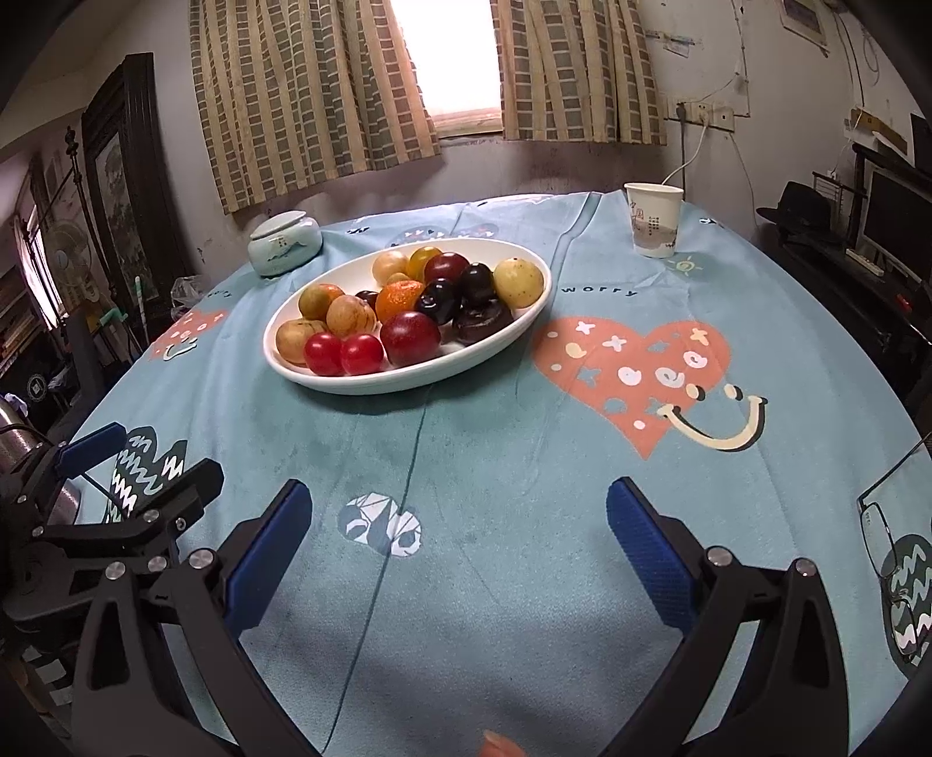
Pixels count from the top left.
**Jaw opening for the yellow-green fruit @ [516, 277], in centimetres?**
3.8 centimetres

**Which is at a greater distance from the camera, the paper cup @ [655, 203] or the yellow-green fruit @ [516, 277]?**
the paper cup

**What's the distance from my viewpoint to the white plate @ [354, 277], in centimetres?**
38.3 centimetres

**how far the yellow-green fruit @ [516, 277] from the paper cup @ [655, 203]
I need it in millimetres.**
223 millimetres

